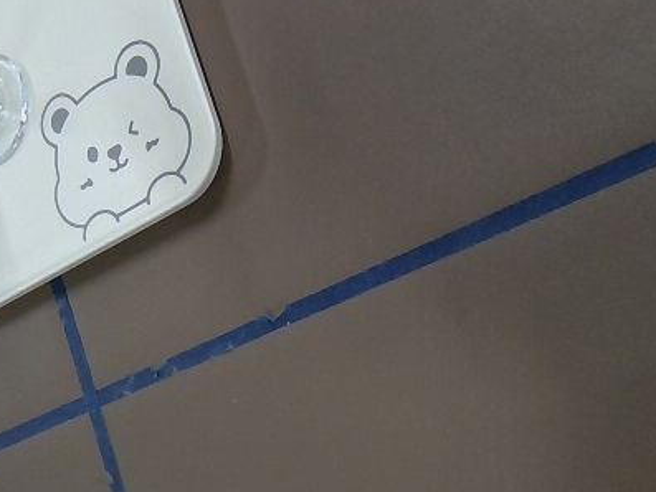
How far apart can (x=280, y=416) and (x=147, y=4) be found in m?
0.240

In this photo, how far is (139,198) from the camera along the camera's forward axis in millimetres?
428

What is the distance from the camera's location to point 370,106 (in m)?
0.372

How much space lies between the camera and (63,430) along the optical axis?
44.6 cm

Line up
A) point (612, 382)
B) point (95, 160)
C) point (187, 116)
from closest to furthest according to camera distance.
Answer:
point (612, 382), point (187, 116), point (95, 160)

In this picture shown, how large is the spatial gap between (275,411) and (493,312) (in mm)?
123

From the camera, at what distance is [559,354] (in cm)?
32.5

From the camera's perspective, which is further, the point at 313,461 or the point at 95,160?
the point at 95,160

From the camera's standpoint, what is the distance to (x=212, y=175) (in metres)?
0.404

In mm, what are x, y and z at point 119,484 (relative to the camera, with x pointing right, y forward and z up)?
(-118, 424, -135)

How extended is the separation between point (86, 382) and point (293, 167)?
179 mm

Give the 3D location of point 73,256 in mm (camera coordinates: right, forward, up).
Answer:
(-148, 444, -6)

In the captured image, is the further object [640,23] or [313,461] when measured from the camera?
[313,461]

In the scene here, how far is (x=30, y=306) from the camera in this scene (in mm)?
464

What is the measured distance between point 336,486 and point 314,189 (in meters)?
0.147

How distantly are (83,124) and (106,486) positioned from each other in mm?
210

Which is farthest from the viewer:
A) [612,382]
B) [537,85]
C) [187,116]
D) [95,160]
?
[95,160]

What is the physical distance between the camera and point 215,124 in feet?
1.327

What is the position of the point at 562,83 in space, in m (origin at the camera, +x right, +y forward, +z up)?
(0.100, 0.333, 0.069)

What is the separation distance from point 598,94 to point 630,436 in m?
0.143

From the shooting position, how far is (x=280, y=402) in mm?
383

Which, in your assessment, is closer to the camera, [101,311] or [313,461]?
[313,461]

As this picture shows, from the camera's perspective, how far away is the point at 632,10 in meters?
0.323
